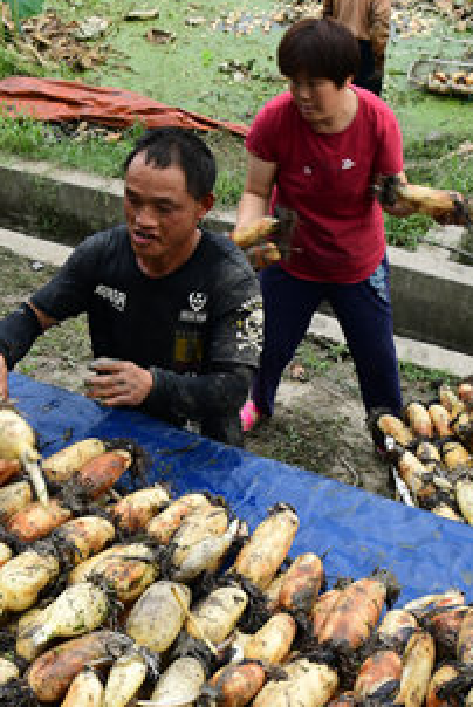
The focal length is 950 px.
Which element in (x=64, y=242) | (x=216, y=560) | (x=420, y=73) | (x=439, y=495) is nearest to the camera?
(x=216, y=560)

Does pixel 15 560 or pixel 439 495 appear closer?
pixel 15 560

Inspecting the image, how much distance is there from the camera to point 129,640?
6.97 feet

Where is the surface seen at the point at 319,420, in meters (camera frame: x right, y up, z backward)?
(0.43, -0.35, -4.86)

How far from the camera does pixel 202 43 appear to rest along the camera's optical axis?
928 cm

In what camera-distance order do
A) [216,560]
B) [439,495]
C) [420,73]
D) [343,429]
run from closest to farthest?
[216,560]
[439,495]
[343,429]
[420,73]

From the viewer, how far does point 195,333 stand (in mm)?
3240

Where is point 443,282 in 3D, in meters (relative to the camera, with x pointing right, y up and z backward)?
(1.18, 0.40, -5.44)

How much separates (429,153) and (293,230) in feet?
11.9

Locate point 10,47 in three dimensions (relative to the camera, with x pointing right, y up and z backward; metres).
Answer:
(-1.98, 2.66, -8.75)

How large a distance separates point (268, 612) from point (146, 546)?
36 cm

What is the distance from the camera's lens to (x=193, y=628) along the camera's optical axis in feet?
7.20

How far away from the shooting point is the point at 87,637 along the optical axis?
2.13 meters

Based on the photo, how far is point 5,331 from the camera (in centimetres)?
316

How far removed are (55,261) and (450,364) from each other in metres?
2.50

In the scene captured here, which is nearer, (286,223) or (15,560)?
(15,560)

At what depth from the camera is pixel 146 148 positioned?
9.42 feet

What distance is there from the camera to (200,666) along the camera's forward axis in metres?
2.07

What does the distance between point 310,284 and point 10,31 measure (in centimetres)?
580

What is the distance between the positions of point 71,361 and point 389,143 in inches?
86.3

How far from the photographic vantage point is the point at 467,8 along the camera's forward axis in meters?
10.4

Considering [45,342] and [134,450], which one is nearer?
[134,450]

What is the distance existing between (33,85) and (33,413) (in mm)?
5070
